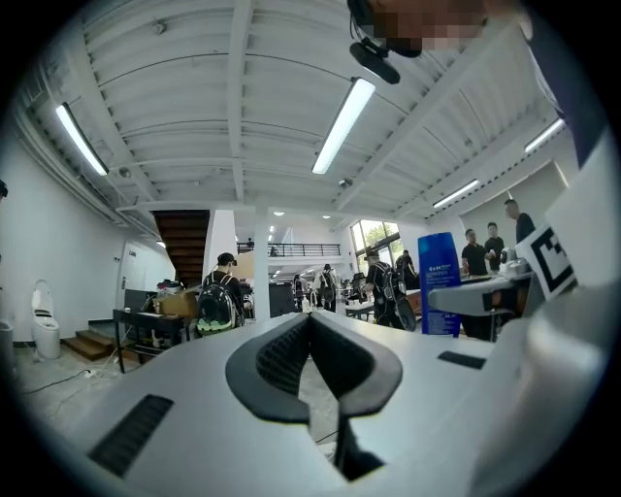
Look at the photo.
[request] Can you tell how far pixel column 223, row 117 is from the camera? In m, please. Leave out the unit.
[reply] 1.14
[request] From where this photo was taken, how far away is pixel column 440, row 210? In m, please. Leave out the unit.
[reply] 3.54
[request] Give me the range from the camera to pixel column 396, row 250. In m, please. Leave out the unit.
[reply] 5.02
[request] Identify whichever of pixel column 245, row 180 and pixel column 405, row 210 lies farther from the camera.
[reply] pixel column 405, row 210
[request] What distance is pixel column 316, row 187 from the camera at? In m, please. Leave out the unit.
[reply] 2.52
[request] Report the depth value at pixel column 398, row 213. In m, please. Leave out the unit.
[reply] 3.45
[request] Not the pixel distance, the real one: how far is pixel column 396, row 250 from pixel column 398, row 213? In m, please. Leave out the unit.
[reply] 2.13
